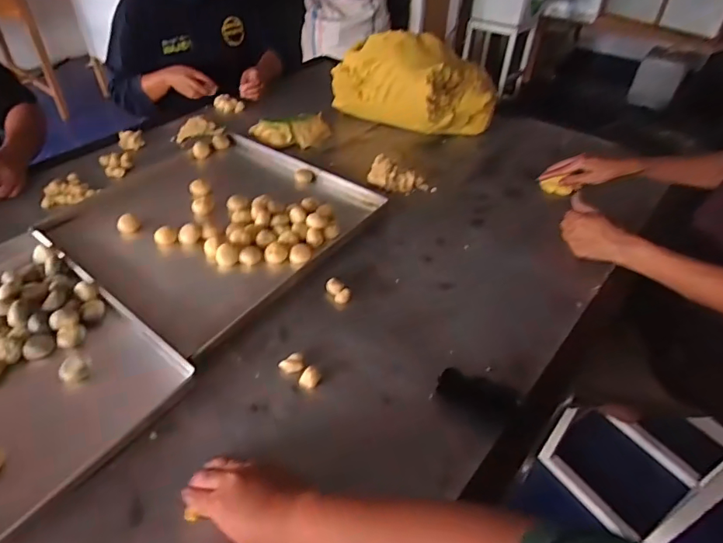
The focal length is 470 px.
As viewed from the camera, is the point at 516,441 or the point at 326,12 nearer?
the point at 516,441

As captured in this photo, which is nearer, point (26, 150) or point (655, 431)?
point (26, 150)

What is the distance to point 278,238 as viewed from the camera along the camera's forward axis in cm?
85.7

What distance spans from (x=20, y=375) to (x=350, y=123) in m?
0.987

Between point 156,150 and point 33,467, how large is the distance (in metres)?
0.779

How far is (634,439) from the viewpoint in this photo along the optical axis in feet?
4.430

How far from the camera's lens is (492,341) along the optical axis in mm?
711

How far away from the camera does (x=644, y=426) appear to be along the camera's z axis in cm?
133.4

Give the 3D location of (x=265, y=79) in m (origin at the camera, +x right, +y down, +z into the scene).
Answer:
(-0.276, -0.552, 1.297)

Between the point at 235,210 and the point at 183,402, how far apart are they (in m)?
0.416

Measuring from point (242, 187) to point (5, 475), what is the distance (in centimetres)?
66.7

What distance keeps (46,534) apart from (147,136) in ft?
3.088

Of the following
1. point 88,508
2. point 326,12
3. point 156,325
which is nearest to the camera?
point 88,508

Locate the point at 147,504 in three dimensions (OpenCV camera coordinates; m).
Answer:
(-0.249, 0.269, 0.534)

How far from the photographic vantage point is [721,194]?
0.865m

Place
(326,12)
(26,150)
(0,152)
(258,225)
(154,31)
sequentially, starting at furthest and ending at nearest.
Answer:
1. (326,12)
2. (154,31)
3. (26,150)
4. (0,152)
5. (258,225)

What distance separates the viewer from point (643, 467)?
4.362 ft

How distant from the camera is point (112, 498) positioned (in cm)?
53.2

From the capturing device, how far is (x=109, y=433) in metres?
0.607

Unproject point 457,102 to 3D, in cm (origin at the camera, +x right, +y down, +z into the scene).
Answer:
(23.7, -42.1, 116.0)

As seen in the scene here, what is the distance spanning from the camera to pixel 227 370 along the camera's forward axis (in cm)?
65.5

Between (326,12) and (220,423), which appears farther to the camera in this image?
(326,12)

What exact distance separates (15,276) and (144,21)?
90.0cm
